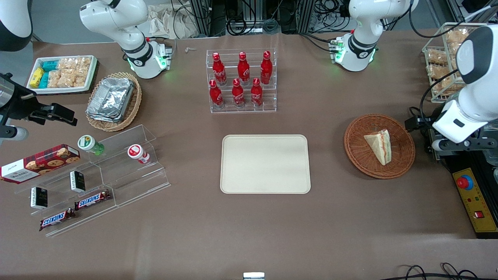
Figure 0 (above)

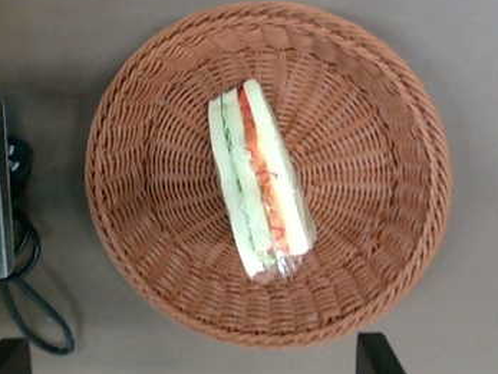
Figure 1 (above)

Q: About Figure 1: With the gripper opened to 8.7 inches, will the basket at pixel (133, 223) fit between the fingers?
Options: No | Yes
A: No
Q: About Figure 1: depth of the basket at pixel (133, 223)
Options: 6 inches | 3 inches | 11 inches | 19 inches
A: 19 inches
